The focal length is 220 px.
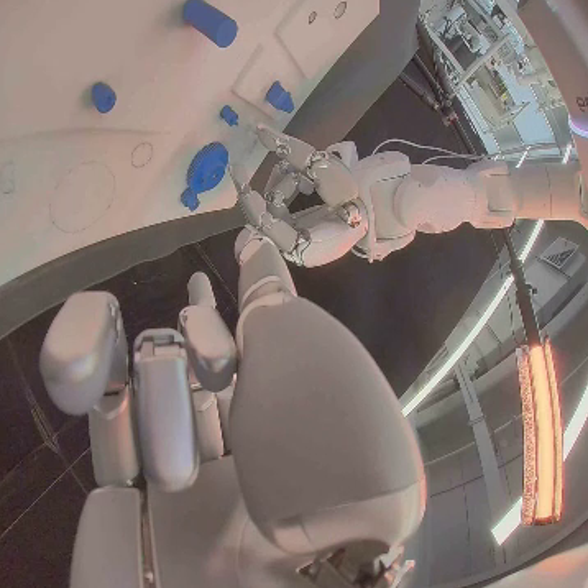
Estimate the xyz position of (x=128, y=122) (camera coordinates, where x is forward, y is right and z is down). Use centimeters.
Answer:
(12.8, -12.7, -11.6)

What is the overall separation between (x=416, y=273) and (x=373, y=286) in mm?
202

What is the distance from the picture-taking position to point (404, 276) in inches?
36.14

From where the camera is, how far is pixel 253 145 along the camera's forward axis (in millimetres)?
316

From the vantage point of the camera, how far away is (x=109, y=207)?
0.547 feet

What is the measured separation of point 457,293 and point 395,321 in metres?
0.33

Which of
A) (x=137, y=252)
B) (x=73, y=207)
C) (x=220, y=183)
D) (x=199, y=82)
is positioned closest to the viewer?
(x=73, y=207)

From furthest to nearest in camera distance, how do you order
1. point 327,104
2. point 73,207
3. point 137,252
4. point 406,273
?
point 406,273
point 327,104
point 137,252
point 73,207

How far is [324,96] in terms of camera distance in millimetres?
362

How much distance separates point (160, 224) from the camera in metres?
0.27

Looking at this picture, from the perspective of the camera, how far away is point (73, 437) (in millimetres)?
371

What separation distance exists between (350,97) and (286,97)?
0.30m

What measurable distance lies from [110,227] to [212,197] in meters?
0.18

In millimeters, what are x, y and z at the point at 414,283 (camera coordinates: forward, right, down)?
(918, 537, -46)

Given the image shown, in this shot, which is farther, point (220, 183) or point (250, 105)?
point (220, 183)

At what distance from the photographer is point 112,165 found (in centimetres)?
14.0

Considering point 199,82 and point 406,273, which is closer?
point 199,82

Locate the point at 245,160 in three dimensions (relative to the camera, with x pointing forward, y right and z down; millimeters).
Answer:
(333, -74, -176)

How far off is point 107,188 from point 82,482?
0.71 metres

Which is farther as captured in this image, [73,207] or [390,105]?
[390,105]

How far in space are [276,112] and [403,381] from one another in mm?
1113

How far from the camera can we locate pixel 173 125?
6.73 inches

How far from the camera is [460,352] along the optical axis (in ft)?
5.10
